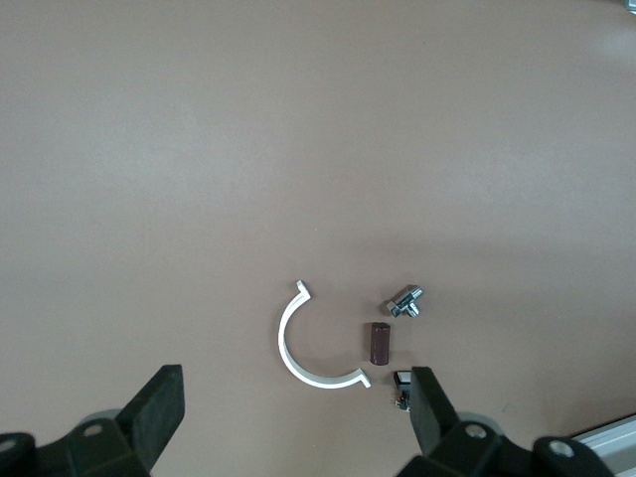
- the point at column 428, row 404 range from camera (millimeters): 124
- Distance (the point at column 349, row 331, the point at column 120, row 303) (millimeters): 357
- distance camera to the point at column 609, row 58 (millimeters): 586
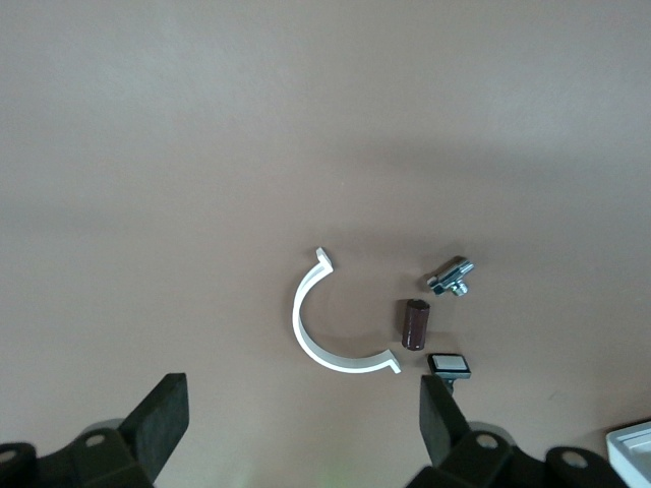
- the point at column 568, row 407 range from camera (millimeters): 581
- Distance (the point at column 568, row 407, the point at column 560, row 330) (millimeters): 135
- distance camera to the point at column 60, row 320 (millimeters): 513
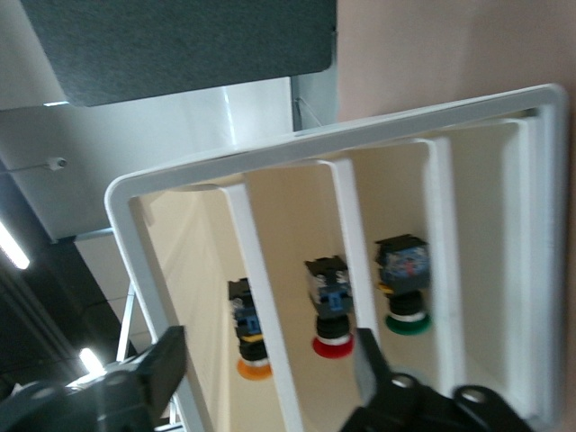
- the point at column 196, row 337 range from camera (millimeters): 264
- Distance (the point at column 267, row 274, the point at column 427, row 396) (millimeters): 129
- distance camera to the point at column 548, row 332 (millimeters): 269
